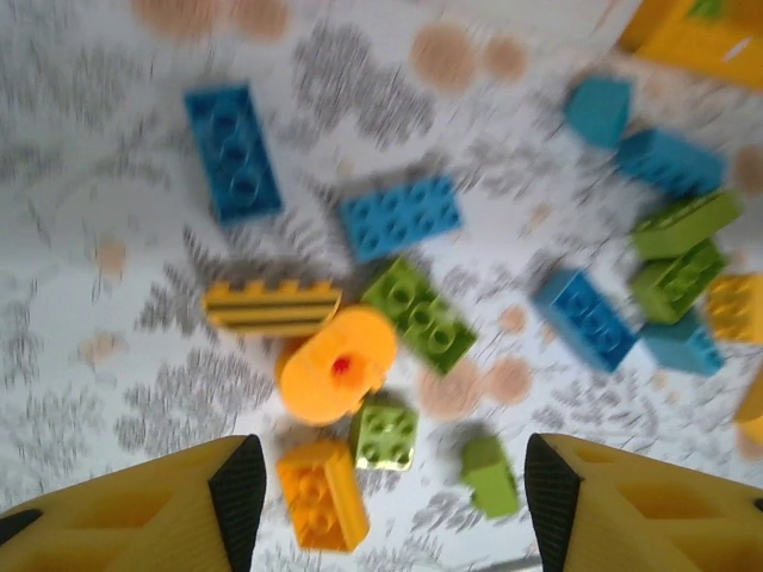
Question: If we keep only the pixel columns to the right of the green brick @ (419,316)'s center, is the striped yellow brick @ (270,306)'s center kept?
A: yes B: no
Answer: B: no

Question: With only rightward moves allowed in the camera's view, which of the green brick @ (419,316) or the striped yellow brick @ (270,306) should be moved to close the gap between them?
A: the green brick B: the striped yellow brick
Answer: B: the striped yellow brick

